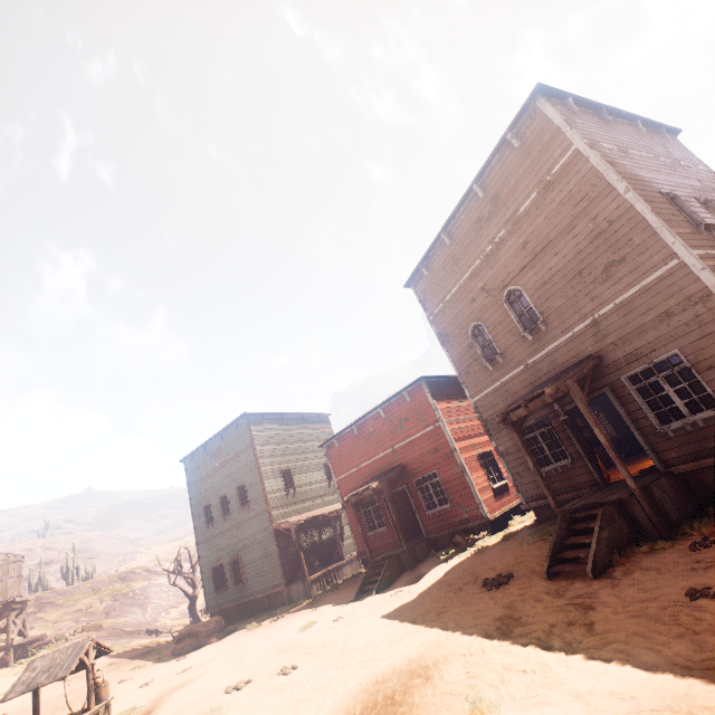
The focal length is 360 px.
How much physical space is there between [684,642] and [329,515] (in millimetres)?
19097

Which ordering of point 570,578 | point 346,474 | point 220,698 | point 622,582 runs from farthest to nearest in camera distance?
1. point 346,474
2. point 220,698
3. point 570,578
4. point 622,582

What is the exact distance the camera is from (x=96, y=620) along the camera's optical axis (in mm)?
32375

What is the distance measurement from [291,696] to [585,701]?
5774 mm

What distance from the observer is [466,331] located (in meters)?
13.9

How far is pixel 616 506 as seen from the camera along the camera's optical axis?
7.91 meters

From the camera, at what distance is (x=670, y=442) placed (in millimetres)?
8547

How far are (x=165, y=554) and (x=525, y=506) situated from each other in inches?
2589

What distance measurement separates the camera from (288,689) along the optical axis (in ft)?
24.3

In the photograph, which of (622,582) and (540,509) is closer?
(622,582)

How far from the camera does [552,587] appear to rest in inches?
287

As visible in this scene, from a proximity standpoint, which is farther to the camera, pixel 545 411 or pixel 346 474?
pixel 346 474

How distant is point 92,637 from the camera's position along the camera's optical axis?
31.0 ft

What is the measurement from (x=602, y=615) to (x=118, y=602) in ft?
150

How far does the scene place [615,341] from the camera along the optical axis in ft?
30.5

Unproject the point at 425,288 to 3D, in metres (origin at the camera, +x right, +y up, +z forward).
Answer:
(2.97, 3.02, 15.71)

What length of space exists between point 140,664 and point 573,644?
2107cm

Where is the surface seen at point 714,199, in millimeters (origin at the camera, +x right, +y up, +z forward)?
(10936, 4843, 10953)

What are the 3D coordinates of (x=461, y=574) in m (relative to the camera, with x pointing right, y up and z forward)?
(3.04, -6.32, 10.39)

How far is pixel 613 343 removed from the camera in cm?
934

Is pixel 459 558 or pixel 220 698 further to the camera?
pixel 459 558

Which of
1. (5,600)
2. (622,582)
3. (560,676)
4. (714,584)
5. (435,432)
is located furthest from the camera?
(5,600)

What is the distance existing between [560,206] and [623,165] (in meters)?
1.71
